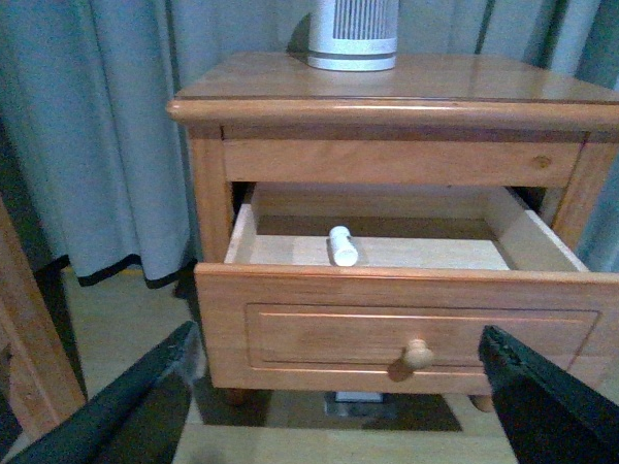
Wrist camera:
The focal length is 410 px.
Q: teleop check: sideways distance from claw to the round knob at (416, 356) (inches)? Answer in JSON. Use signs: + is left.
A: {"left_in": -4.0}
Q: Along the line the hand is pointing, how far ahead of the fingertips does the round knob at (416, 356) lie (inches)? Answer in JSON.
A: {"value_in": 8.3}
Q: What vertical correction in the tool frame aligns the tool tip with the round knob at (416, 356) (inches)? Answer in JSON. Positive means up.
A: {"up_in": -8.2}
